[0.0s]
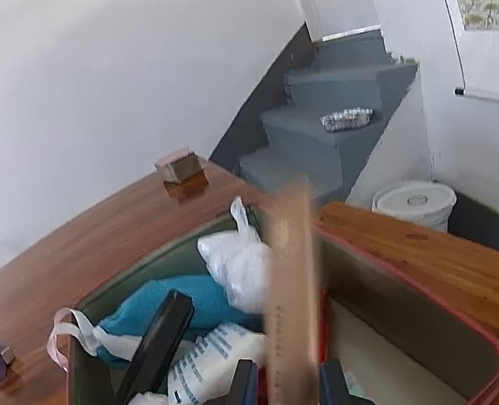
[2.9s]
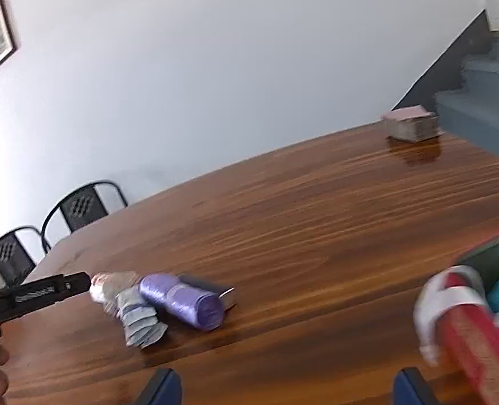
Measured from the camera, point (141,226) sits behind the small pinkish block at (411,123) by 104 mm.
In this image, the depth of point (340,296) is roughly 276 mm.
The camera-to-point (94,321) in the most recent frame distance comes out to 396 mm.
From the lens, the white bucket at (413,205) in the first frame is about 1153 mm away.
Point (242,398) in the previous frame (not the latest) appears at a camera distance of 87 mm.
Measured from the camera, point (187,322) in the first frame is 190 mm away.
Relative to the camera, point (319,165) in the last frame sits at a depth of 600 mm.
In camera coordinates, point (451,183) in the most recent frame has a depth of 388 mm.
